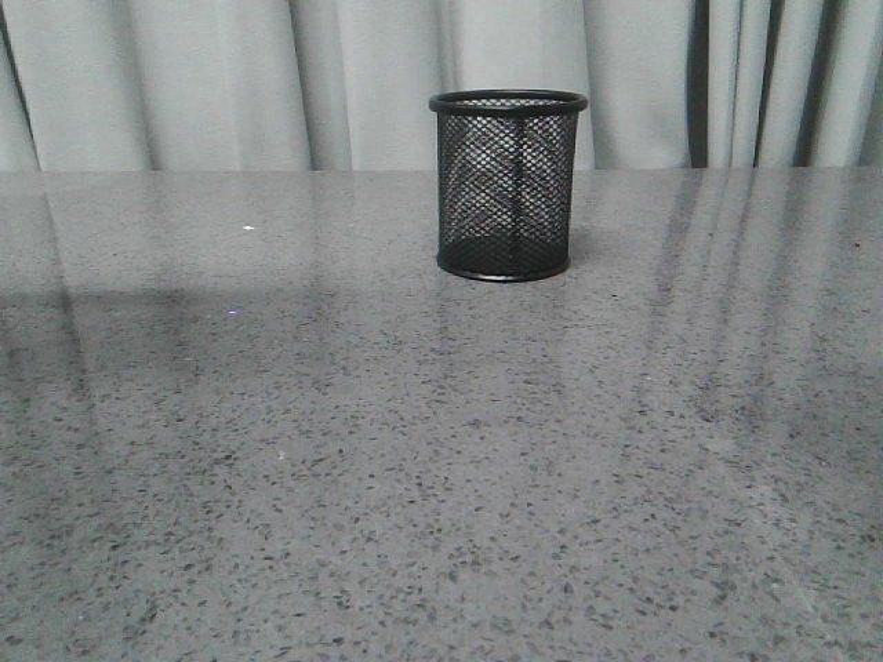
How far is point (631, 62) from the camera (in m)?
0.68
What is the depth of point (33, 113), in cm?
65.1
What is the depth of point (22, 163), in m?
0.67
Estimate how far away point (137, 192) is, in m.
0.68
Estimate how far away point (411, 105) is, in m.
0.65
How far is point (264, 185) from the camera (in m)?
0.68
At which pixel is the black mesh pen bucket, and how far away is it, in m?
(512, 224), 0.371 m
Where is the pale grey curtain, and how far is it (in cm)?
(86, 84), 63.7 cm
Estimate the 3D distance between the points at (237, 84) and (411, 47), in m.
0.17
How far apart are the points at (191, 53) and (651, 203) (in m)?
0.49
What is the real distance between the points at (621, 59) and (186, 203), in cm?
47.3
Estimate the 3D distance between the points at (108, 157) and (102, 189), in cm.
3.1
